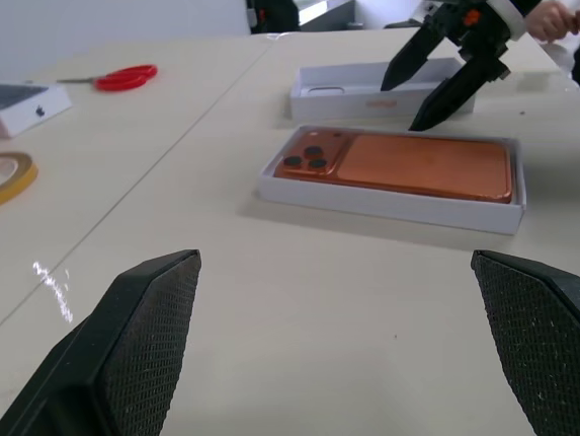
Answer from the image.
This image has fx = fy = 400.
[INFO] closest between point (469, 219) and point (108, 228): Point (469, 219)
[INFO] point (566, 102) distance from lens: 389 millimetres
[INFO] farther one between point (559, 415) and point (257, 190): Point (257, 190)
